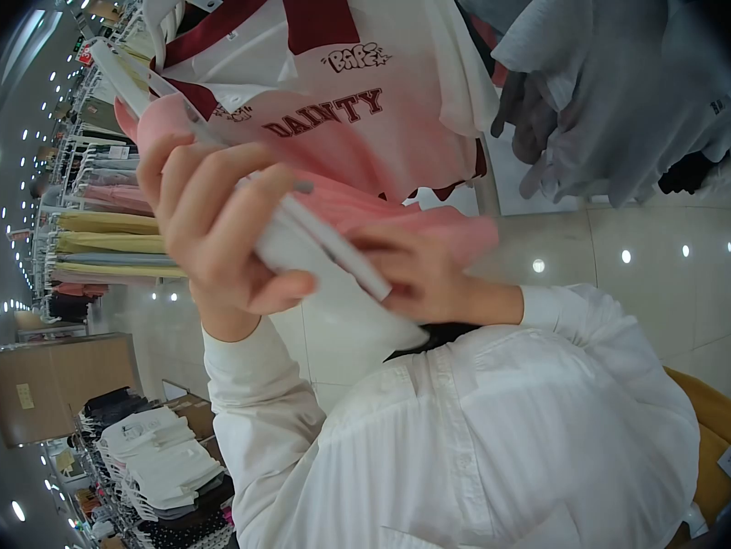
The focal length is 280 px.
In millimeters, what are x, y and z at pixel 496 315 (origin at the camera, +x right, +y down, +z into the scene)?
(135, 41, 263)

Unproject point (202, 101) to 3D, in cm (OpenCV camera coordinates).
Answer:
(-17.8, -19.3, 22.7)

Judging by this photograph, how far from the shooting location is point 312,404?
0.323m

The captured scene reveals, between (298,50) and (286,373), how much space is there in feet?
1.121

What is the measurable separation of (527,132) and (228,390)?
63.0cm

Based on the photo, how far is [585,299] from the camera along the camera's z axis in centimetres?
25.2

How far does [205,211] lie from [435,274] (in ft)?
0.549

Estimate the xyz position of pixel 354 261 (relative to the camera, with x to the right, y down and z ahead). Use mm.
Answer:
(-8, -10, 203)

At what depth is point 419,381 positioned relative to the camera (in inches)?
9.12

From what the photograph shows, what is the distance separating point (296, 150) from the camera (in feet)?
1.413

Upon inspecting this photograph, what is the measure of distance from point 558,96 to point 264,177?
309 millimetres

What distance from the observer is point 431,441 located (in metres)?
0.175

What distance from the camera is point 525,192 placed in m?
0.606

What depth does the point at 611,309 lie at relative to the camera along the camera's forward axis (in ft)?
0.783

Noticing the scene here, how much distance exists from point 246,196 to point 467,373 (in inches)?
8.07

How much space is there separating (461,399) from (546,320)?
5.31 inches

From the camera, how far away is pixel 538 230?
4.209 feet

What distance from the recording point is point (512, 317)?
26.0cm
